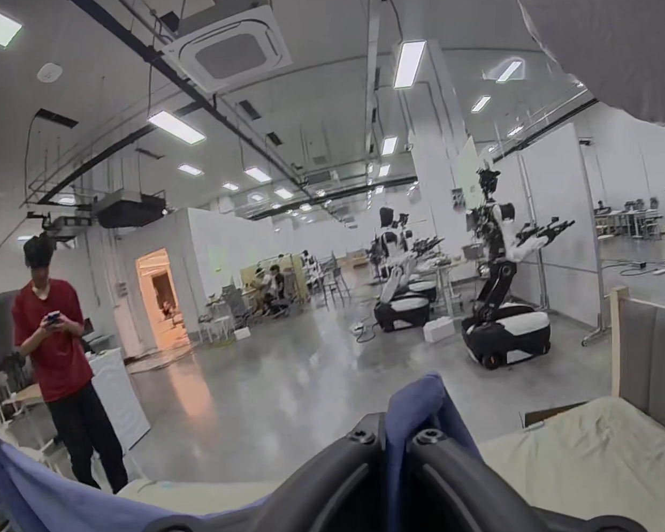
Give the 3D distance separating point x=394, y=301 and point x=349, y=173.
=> 18.0 feet
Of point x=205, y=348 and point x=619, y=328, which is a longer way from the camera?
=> Point x=205, y=348
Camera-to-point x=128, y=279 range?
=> 22.7 feet
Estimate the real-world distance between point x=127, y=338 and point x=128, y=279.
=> 4.8 feet
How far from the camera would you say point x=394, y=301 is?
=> 12.6 feet
